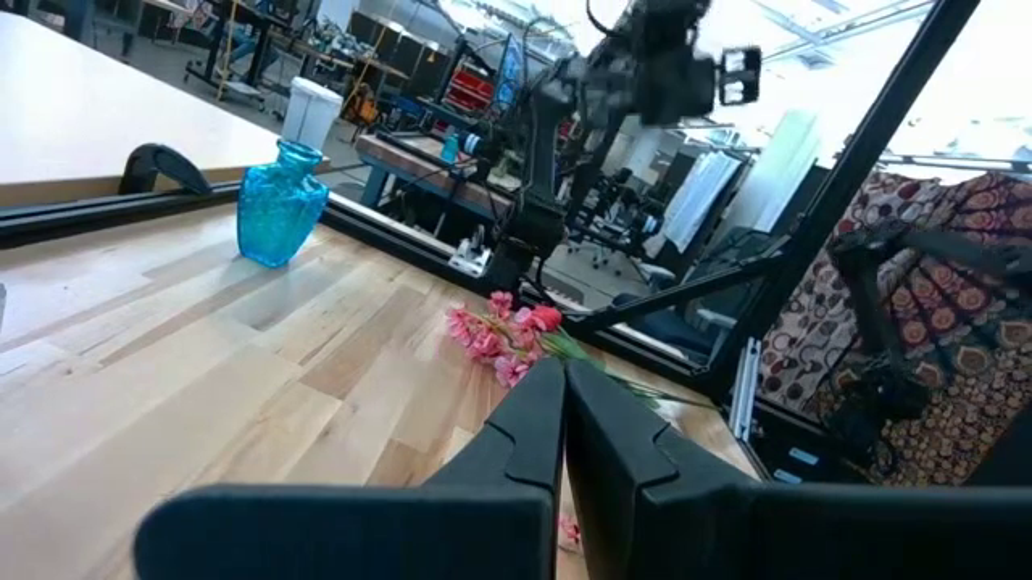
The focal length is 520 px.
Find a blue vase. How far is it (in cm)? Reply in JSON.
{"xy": [284, 195], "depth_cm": 52.5}
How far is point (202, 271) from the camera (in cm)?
48.3
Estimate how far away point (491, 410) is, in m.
0.485
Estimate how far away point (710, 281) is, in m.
0.741
